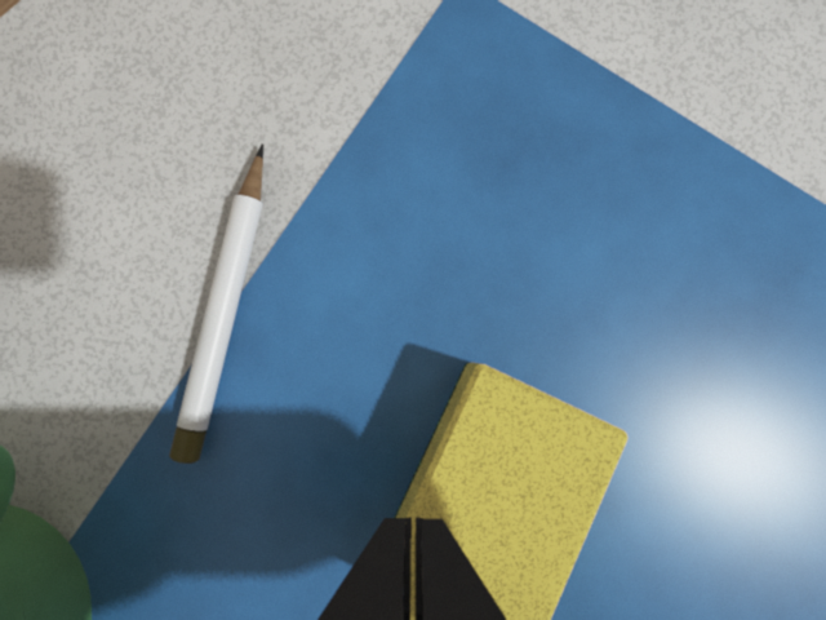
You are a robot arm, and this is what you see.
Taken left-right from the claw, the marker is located seventy-six millimetres to the left.
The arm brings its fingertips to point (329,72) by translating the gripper thirty-six millimetres to the left, one hundred twenty-five millimetres up and one hundred twenty-eight millimetres forward.
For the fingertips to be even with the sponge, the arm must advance twenty-nine millimetres.
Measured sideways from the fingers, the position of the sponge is thirty-three millimetres to the right.
